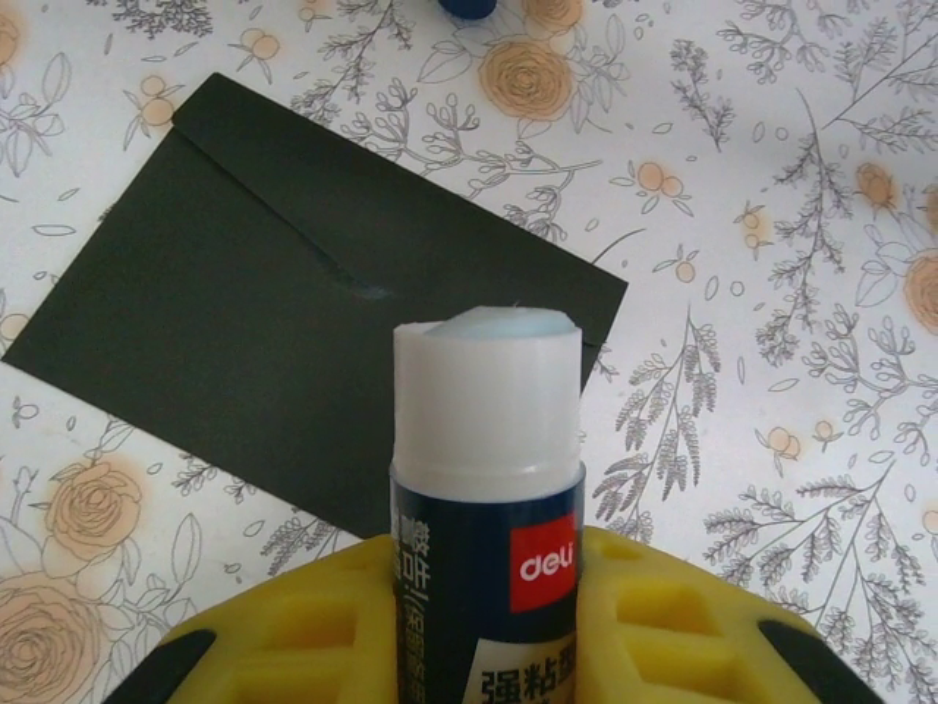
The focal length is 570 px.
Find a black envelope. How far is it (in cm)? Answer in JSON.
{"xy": [236, 297], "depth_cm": 19.5}
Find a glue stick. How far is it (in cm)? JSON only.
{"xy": [487, 470], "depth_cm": 6.3}
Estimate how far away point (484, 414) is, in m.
0.063
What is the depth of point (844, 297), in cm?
23.5
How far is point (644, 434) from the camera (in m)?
0.208
